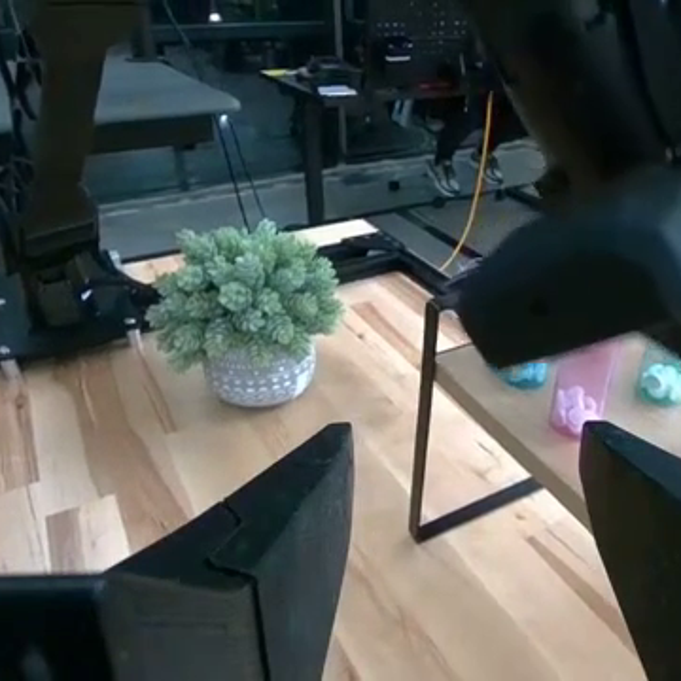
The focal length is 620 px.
Gripper needs to go left or right to reach the plant?
=> left
Determine if the pink bottle @ <585, 367> is positioned left of the end effector. Reply YES or NO.
=> NO
How far ahead of the fingertips is the pink bottle @ <585, 367>, measured along the gripper's pointing direction? No need to be exact.
=> approx. 13 cm
